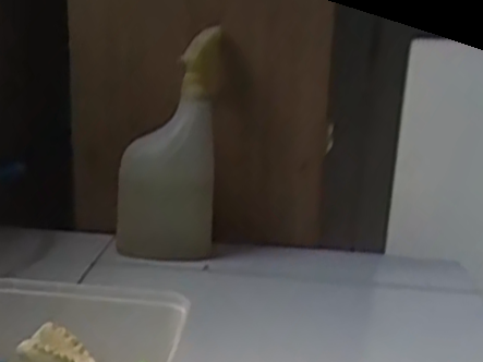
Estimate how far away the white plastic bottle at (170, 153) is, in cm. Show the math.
Edges: (205, 28), (193, 259)
Actual size ≈ 25.1 cm
Size in the image = √((205 − 193)² + (259 − 28)²) = 231 px
Focal length ≈ 790 px
Depth = focal length × actual size / size in the image = 790 × 25.1 / 231 = 85.8 cm
